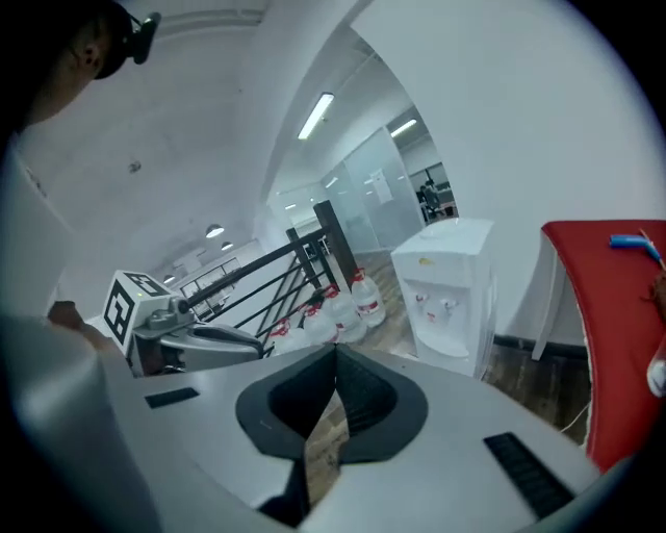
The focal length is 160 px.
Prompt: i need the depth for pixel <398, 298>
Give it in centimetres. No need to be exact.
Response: about 173 centimetres

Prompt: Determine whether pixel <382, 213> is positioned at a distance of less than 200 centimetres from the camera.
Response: nope

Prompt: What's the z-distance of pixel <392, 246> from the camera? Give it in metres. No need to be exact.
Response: about 3.61 metres

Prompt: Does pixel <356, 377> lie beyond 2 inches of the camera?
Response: yep

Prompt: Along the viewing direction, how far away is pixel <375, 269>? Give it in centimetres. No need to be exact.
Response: about 290 centimetres

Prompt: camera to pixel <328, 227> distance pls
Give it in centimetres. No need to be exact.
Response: about 163 centimetres

